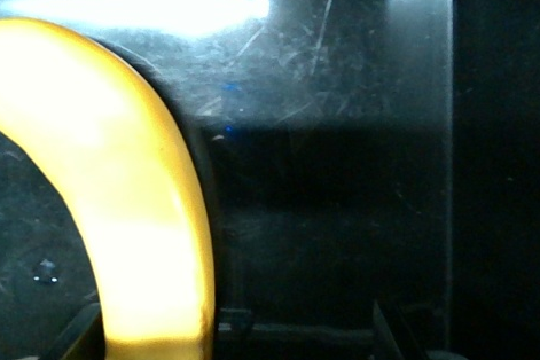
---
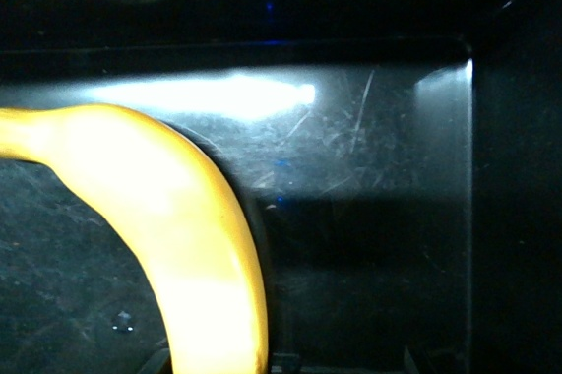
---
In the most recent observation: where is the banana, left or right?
left
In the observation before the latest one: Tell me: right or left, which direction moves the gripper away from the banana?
right
